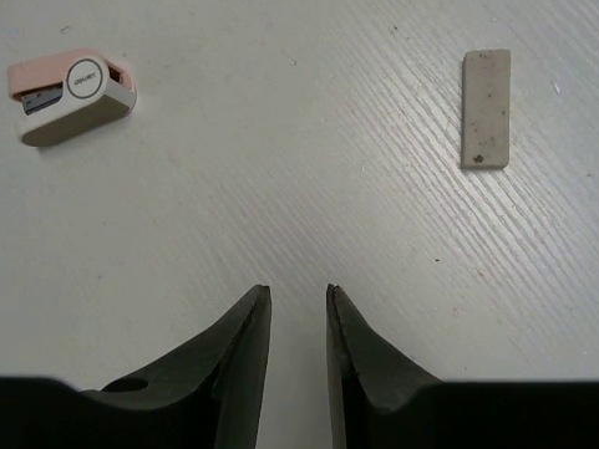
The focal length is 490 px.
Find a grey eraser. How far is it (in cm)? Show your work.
Location: (486, 108)
Edges: (485, 168), (486, 50)
Size in pixels = sqrt((486 - 485)^2 + (168 - 50)^2) = 118 px
Physical size: about 5.6 cm
Distance from the camera = focal length * physical size / size in pixels = 490 * 5.6 / 118 = 23.3 cm
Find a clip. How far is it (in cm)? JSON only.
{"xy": [71, 93], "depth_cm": 24.8}
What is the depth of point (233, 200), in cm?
25.8
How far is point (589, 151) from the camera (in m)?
0.23
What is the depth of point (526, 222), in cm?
23.1
